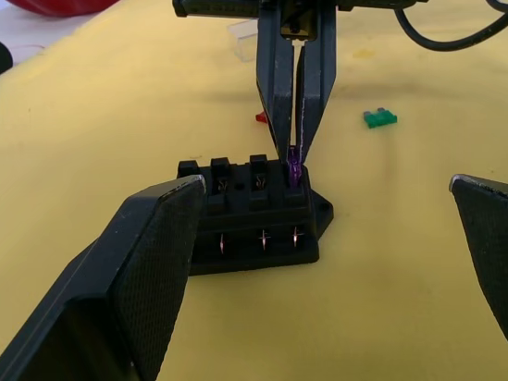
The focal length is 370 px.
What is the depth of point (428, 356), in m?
0.119
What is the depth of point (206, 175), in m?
0.168
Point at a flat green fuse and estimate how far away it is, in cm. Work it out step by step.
Pixel: (379, 117)
Edge pixels: (364, 121), (393, 114)
Size in the image = √((393 - 364)² + (121 - 114)²) = 30 px
Actual size ≈ 1.9 cm
Depth = focal length × actual size / size in the image = 370 × 1.9 / 30 = 23.4 cm
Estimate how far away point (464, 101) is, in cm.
23.6
